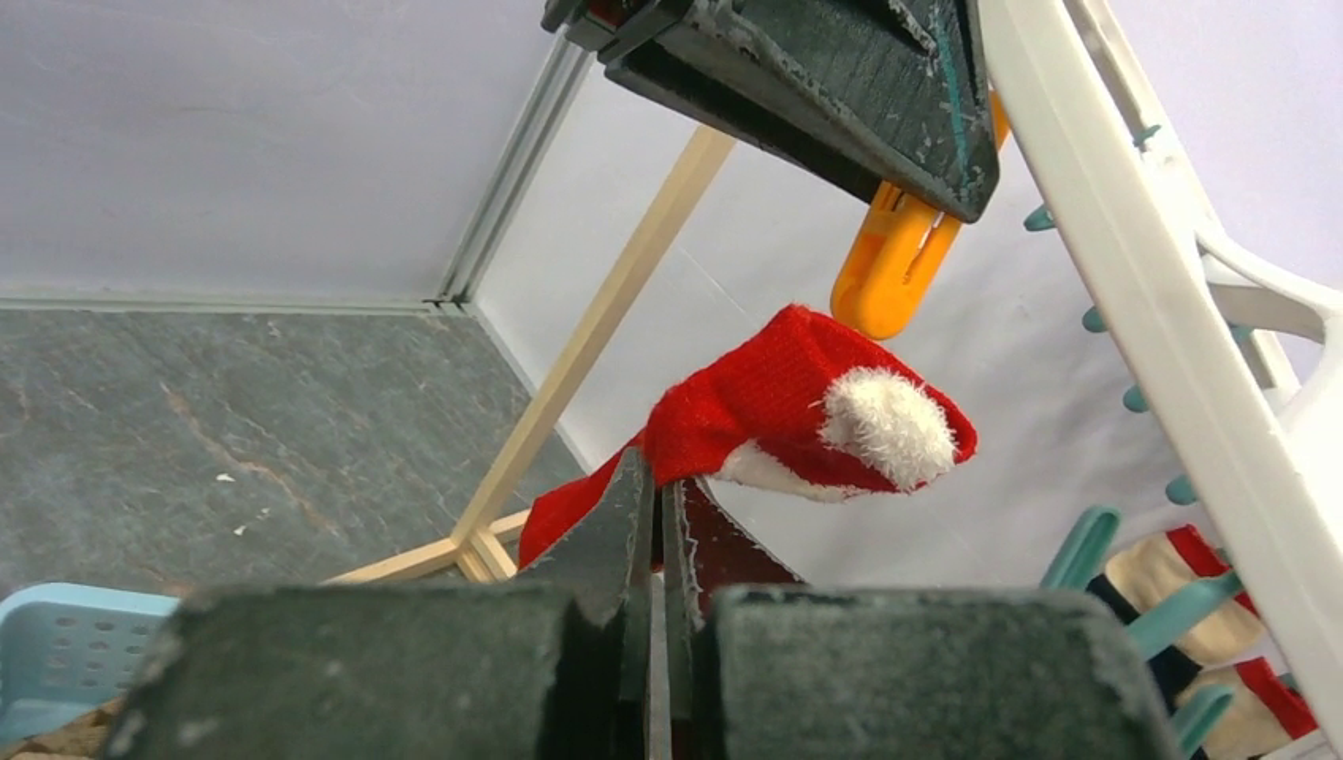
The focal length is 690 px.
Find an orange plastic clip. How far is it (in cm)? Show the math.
Position in the image: (906, 236)
Edge pixels: (853, 247), (928, 284)
Size in the image = sqrt((928 - 853)**2 + (284 - 247)**2) = 84 px
True size ~ 1.9 cm
Distance from the camera = focal length * true size / size in the image = 690 * 1.9 / 84 = 15.6 cm
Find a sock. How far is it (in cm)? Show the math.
Position in the image: (803, 418)
Edge pixels: (798, 492), (815, 313)
Size in the image = sqrt((815 - 798)**2 + (492 - 313)**2) = 180 px
True size ~ 3.3 cm
Distance from the camera = focal length * true size / size in the image = 690 * 3.3 / 180 = 12.7 cm
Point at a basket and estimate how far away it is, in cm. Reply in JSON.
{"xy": [76, 629], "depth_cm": 32.1}
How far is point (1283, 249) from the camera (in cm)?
40.4
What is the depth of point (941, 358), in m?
0.52
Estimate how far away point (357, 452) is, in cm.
57.5
